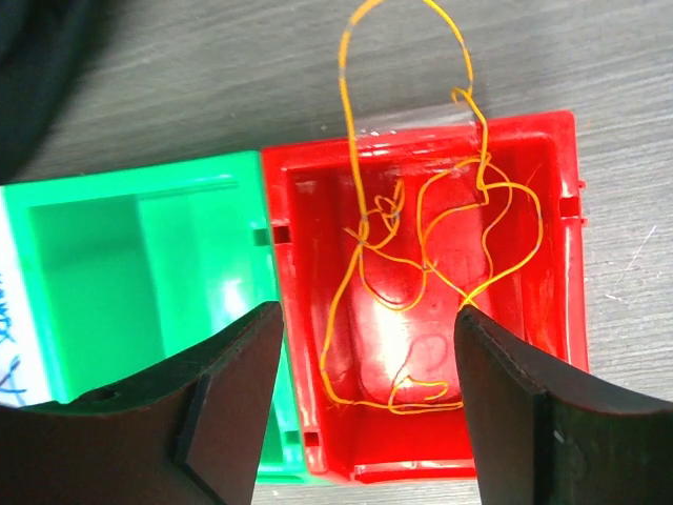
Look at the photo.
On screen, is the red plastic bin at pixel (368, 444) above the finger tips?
No.

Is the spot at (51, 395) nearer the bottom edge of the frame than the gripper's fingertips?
Yes.

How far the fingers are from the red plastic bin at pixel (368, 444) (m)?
Looks like 0.128 metres.

